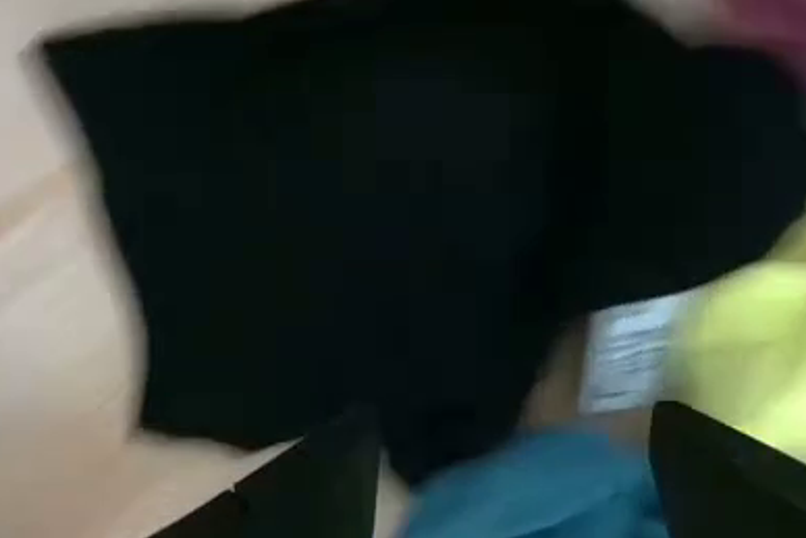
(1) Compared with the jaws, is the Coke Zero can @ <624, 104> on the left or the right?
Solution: I can't find the Coke Zero can in this picture.
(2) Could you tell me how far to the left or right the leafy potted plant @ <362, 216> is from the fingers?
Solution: There isn't a leafy potted plant in this view.
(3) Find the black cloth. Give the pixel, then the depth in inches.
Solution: <399, 219>, 8.3 inches
